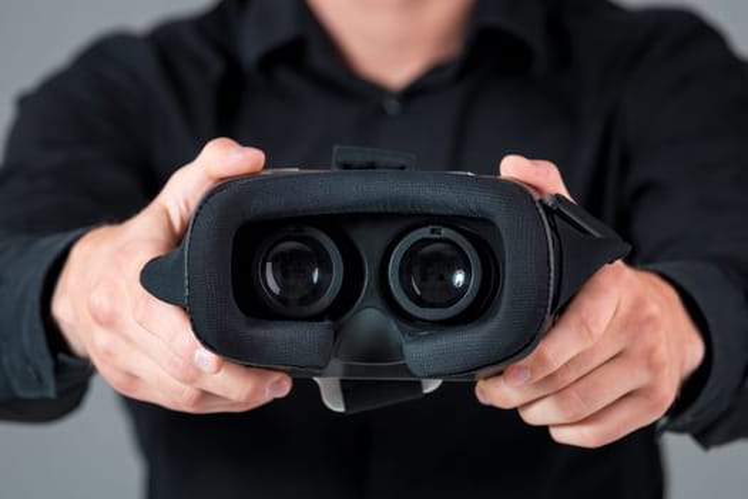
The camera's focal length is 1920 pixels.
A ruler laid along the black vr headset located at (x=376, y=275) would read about 0.23 m.
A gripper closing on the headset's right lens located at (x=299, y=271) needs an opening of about 0.04 m.
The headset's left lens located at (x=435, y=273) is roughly 0.05 m across.
